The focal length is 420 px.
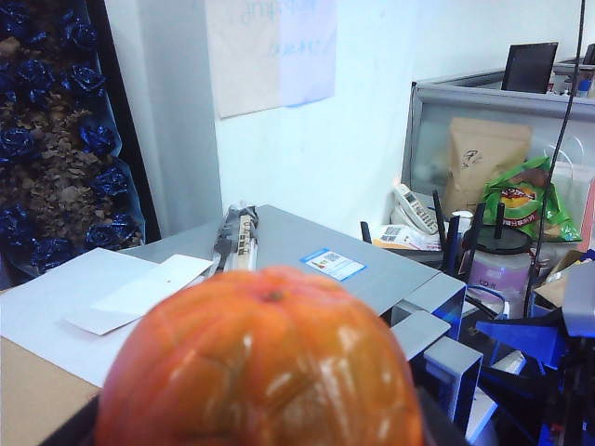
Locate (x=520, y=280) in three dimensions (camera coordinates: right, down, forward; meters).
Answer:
(0.436, 0.114, 0.863)

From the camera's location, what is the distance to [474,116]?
1153 millimetres

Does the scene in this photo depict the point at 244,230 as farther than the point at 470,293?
No

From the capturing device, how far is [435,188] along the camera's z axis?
129.4 cm

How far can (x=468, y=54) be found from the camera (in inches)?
55.91

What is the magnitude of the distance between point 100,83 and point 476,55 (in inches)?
51.13

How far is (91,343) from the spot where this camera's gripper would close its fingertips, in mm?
302

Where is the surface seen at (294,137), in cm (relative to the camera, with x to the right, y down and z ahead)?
(-2.2, -16.5, 79.9)

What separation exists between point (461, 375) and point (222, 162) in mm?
497

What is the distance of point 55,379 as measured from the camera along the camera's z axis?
1.004 feet

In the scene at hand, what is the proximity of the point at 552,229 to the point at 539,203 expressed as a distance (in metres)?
0.065

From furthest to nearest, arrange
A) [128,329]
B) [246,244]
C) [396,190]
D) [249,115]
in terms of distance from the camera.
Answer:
[396,190], [249,115], [246,244], [128,329]

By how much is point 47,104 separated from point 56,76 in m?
0.040

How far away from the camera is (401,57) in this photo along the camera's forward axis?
990mm

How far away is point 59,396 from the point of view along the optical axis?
0.961 feet

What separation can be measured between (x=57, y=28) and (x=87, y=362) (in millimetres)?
471

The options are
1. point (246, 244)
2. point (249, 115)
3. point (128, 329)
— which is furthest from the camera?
point (249, 115)

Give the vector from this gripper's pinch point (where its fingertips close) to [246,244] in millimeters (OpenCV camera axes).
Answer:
(-59, -14, 390)

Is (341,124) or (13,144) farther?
(341,124)

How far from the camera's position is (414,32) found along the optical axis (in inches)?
39.32

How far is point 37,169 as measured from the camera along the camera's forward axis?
0.564 metres

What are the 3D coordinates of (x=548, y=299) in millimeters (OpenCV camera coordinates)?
(431, 134, 752)

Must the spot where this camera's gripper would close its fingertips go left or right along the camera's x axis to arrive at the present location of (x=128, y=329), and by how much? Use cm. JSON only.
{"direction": "left", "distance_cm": 14.1}

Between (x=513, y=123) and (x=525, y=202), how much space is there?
0.242 metres

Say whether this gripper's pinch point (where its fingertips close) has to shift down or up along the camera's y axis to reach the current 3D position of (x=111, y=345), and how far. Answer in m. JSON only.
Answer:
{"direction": "down", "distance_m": 0.059}

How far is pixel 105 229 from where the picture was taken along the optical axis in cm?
60.5

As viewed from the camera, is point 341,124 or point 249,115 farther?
point 341,124
